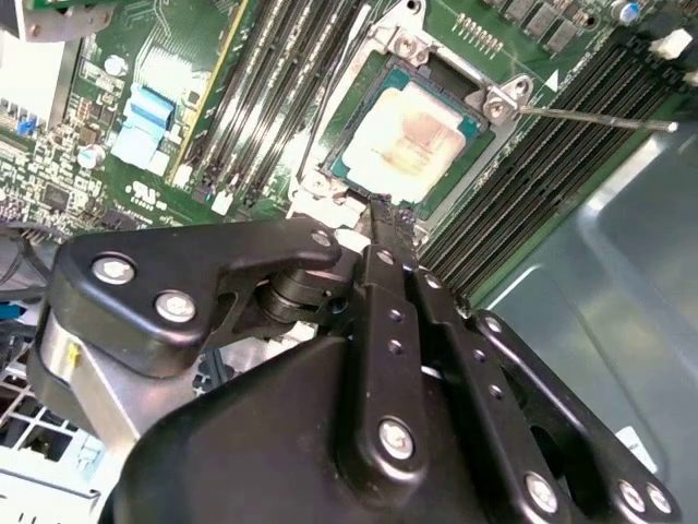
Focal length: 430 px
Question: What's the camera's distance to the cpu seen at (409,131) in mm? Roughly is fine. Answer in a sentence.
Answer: The camera is 183 millimetres from the cpu seen at (409,131).

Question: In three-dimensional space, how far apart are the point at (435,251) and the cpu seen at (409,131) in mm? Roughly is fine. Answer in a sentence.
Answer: The distance is about 67 millimetres.

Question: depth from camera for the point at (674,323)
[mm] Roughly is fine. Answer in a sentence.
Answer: I'd estimate 147 millimetres.

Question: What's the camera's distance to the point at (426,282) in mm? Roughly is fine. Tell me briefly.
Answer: About 128 millimetres.

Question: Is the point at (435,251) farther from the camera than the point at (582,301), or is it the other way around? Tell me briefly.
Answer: The point at (435,251), I'd say.

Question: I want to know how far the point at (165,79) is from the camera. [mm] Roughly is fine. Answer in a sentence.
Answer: I'd say 182 millimetres.

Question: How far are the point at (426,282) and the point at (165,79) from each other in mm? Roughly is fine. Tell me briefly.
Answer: ~141 millimetres

